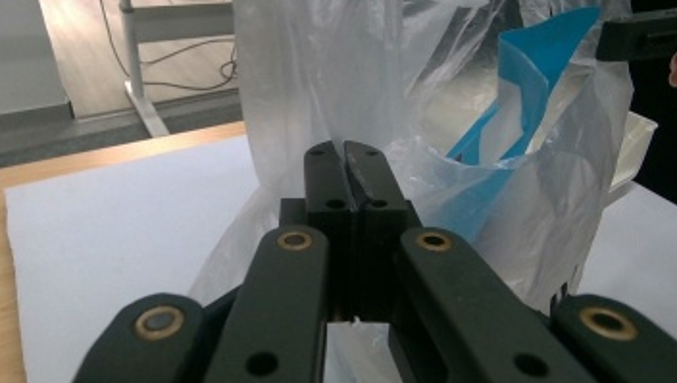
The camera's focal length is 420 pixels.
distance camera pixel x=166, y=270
Somewhere near 35.5 centimetres.
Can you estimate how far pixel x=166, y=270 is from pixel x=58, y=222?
It's about 12.1 centimetres.
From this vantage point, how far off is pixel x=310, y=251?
About 7.5 centimetres from the camera.
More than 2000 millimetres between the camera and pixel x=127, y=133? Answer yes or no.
no
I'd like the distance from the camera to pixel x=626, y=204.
Estimated at 57.1 centimetres.
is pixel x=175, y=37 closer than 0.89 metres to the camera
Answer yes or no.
no
